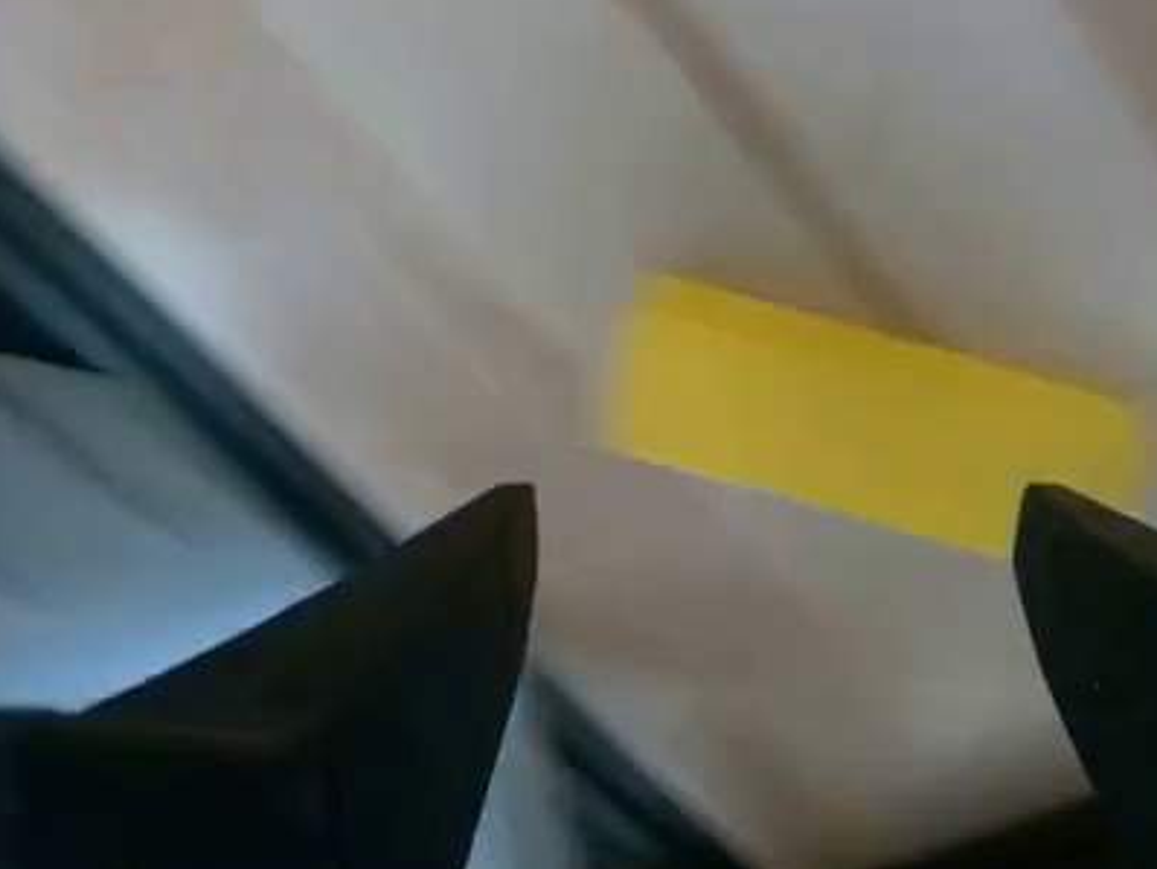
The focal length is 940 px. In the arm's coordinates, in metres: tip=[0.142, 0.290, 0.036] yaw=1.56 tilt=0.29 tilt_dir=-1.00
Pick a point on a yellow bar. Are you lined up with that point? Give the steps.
Yellow bar: at (870, 431)
Spot straight below the gripper: (821, 373)
Offset right in the picture ≈ 0.008 m
Offset up in the picture ≈ -0.010 m
Picture right, in the arm's axes = (cos(yaw), sin(yaw)) = (cos(1.56), sin(1.56)) = (0.011, 1.000)
Picture up, in the arm's axes = (-sin(yaw), cos(yaw)) = (-1.000, 0.011)
Move = offset right × picture right + offset up × picture up = 0.008 × (0.011, 1.000) + (-0.010) × (-1.000, 0.011) = (0.010, 0.008) m
Target = tip + move = (0.142, 0.290) + (0.010, 0.008) = (0.152, 0.298) m
Distance to move = √(0.010² + 0.008²) = 0.013 m
Lined up (within 0.02 m)? 0.013 < 0.02, so yes
